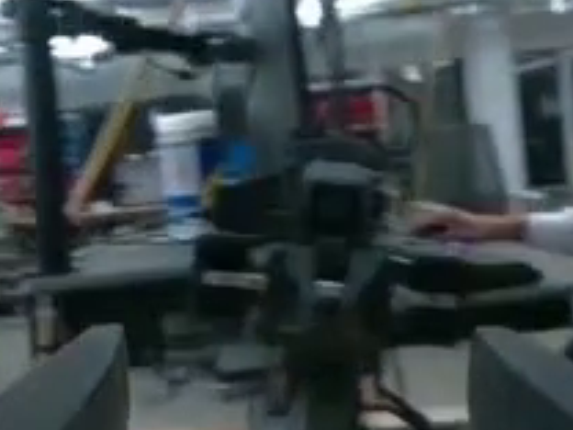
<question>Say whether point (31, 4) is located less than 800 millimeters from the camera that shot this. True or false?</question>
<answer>false</answer>
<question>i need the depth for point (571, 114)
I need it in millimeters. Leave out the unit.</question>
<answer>4601</answer>
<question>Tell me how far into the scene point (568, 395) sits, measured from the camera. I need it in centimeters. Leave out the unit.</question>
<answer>8.8</answer>
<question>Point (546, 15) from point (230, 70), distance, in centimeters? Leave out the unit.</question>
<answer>346.1</answer>
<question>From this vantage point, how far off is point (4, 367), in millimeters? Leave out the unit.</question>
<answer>3762</answer>
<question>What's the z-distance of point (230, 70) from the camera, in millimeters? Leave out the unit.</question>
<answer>1484</answer>
